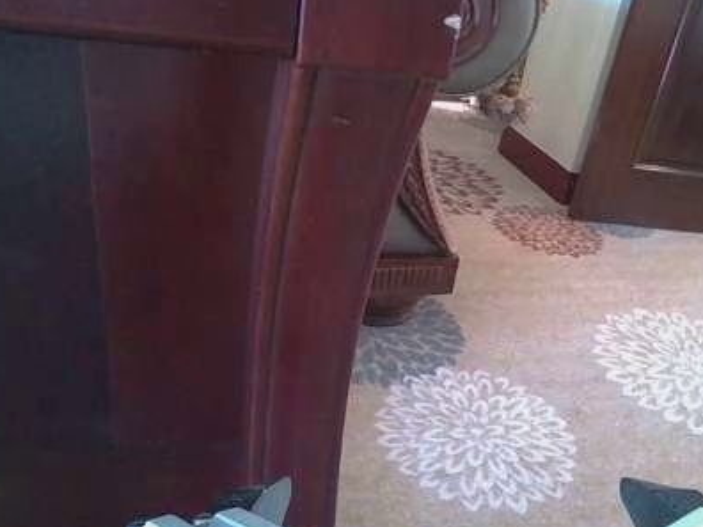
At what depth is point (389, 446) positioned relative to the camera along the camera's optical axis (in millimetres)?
1055

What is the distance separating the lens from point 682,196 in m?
1.908

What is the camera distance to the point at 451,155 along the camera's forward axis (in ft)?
7.476

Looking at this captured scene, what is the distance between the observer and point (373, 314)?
52.56 inches

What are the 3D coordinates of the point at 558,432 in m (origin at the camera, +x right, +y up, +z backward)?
(0.346, -0.282, -1.116)

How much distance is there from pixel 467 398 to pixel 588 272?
0.640 metres

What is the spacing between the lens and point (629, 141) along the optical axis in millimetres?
1835

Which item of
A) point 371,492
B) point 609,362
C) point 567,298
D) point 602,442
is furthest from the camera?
point 567,298

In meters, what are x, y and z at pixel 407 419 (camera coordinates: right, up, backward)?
(0.092, -0.255, -1.115)

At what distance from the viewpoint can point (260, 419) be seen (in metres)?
0.476

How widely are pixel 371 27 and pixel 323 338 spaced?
0.692 feet

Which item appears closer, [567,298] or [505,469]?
[505,469]

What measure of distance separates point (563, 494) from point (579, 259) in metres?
0.838

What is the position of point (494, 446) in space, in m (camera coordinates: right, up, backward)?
(0.229, -0.293, -1.076)

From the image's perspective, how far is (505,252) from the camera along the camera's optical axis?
169.8 centimetres

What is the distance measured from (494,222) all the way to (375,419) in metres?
0.891

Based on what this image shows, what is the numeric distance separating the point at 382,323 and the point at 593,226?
873mm

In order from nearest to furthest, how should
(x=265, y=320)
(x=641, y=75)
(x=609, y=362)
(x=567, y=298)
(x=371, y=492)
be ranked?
(x=265, y=320) < (x=371, y=492) < (x=609, y=362) < (x=567, y=298) < (x=641, y=75)

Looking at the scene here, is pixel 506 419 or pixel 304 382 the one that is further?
pixel 506 419

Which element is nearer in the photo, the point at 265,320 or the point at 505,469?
the point at 265,320

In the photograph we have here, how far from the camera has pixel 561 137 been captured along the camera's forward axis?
2.030 metres

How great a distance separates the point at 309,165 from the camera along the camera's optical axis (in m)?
0.352

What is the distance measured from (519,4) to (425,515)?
77.4 cm
